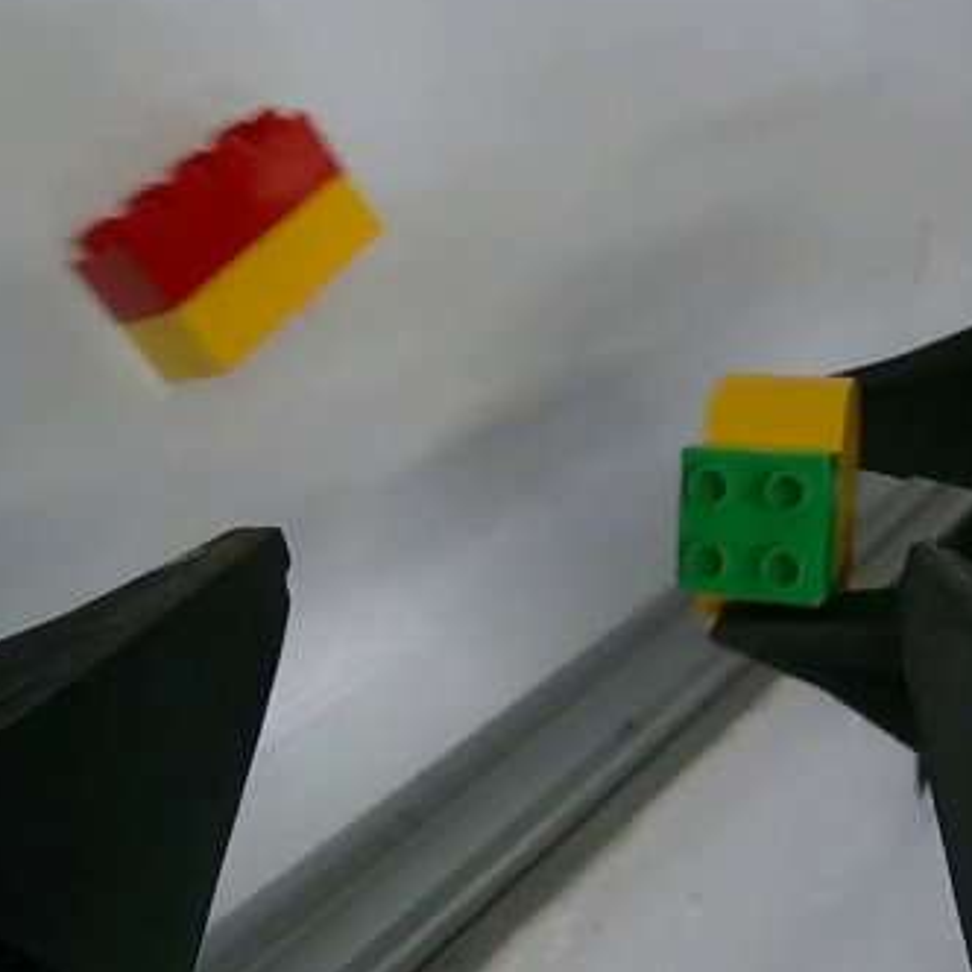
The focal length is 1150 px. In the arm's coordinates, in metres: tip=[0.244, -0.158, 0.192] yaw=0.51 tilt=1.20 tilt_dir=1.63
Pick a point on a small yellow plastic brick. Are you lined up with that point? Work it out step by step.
Small yellow plastic brick: at (232, 314)
Spot straight below the gripper: (30, 560)
Gap right in the image ≈ 0.031 m
Gap up in the image ≈ 0.061 m
Image right, in the arm's axes = (cos(yaw), sin(yaw)) = (cos(0.51), sin(0.51)) = (0.873, 0.488)
Image up, in the arm's axes = (-sin(yaw), cos(yaw)) = (-0.488, 0.873)
Move = gap right · image right + gap up · image up = 0.031 · (0.873, 0.488) + 0.061 · (-0.488, 0.873) = (-0.003, 0.068) m
New position = tip + move = (0.244, -0.158) + (-0.003, 0.068) = (0.241, -0.090) m
Distance to move = √((-0.003)² + 0.068²) = 0.068 m
Lined up (within 0.02 m)? 0.068 ≥ 0.02, so no
